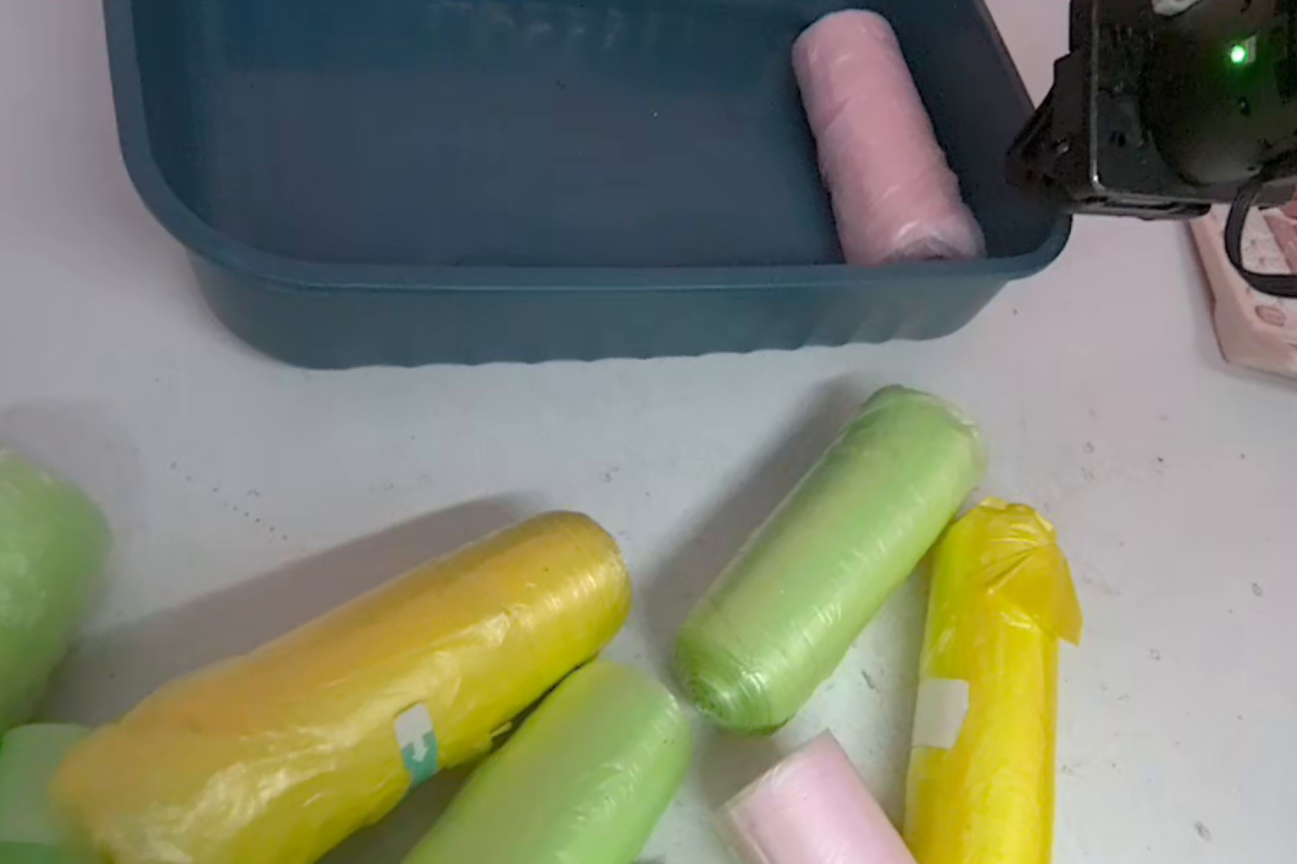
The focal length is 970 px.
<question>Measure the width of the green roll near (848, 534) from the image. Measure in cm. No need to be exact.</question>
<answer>5 cm</answer>
